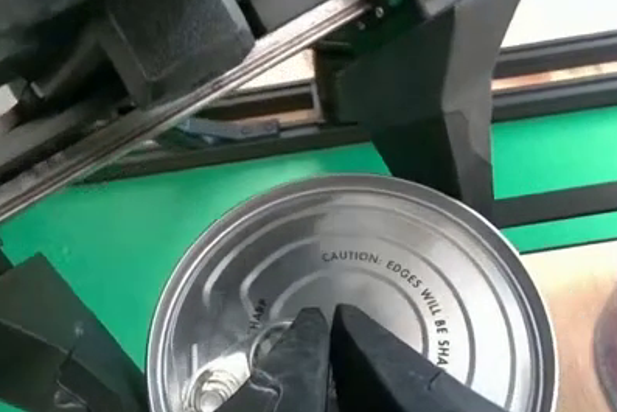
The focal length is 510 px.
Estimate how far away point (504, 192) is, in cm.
38.2
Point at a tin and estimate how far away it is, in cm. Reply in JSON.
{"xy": [359, 240], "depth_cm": 11.7}
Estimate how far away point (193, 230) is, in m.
0.407
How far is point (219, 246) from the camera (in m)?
0.119
